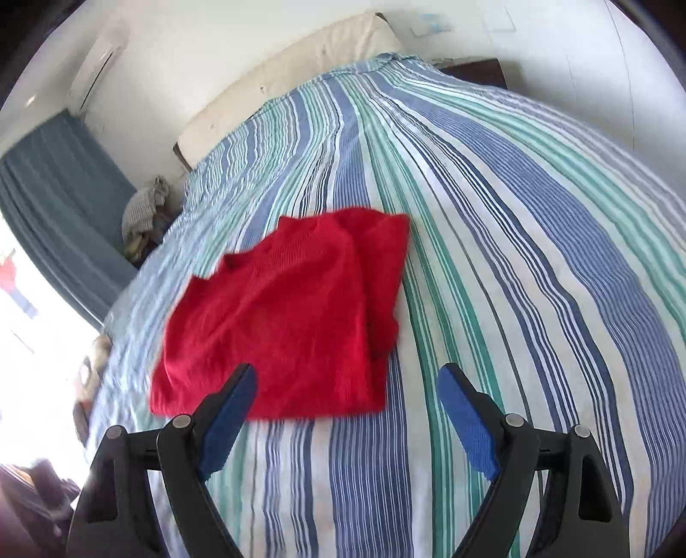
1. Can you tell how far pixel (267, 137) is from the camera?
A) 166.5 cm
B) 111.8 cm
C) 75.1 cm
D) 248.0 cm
B) 111.8 cm
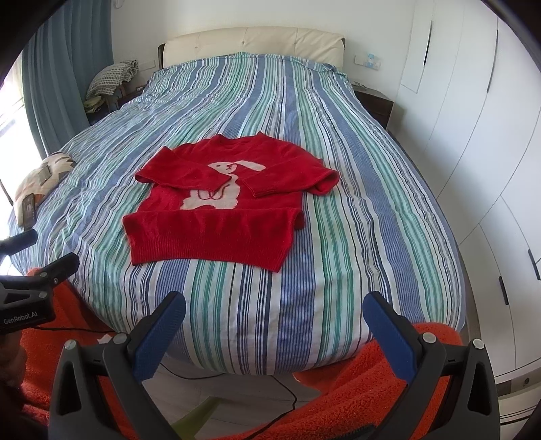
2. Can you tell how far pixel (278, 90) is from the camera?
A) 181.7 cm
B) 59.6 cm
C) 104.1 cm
C) 104.1 cm
